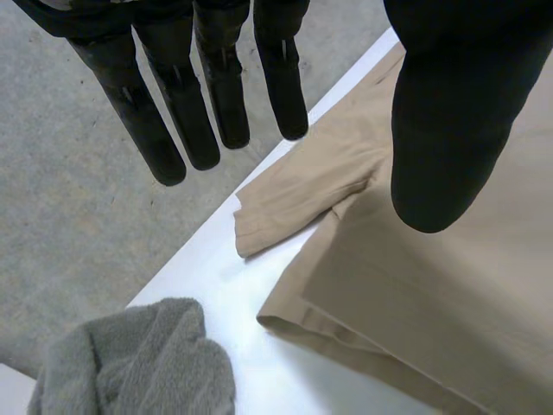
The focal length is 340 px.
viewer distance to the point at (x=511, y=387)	15cm
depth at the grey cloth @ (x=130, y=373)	33cm
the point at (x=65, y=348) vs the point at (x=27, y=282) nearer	The point at (x=65, y=348)
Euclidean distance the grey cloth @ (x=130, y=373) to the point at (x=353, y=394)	24cm
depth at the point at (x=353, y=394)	20cm
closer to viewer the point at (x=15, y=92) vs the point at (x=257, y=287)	The point at (x=257, y=287)
